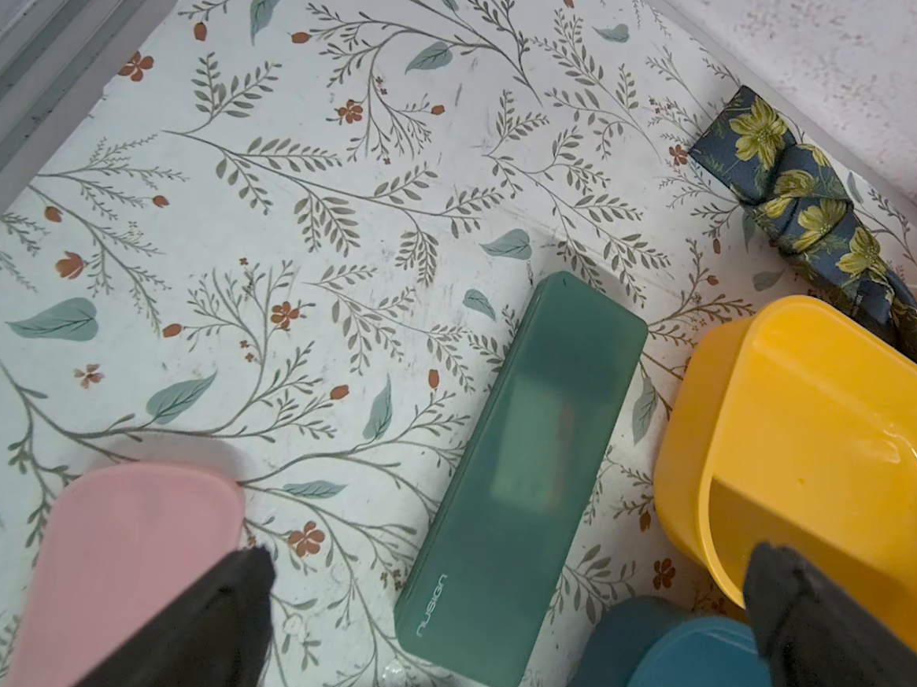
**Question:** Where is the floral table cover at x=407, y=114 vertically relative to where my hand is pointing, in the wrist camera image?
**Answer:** Up: 28 millimetres.

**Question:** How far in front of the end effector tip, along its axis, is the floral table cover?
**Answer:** About 256 millimetres.

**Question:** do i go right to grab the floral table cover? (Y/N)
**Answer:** N.

